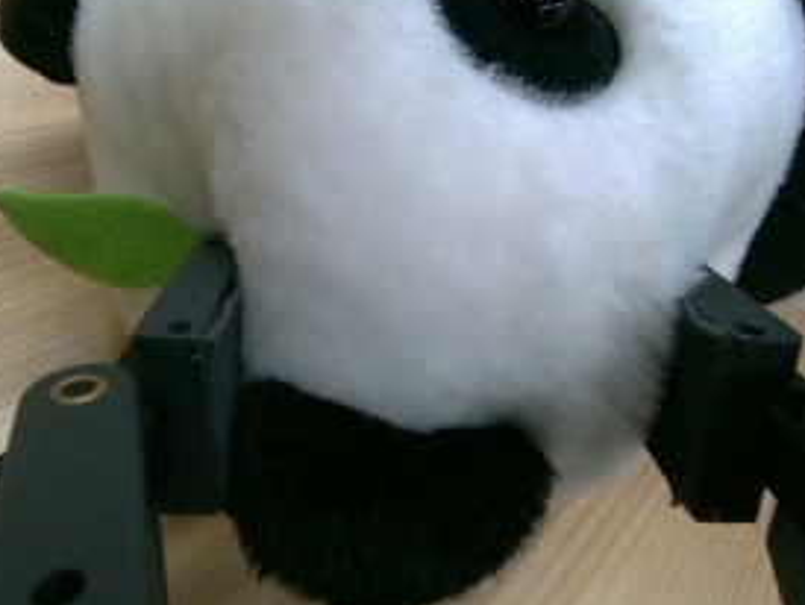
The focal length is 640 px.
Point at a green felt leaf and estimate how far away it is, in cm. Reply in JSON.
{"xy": [98, 233], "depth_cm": 9.9}
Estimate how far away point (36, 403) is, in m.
0.066
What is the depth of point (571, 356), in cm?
9.0
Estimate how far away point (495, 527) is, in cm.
8.8
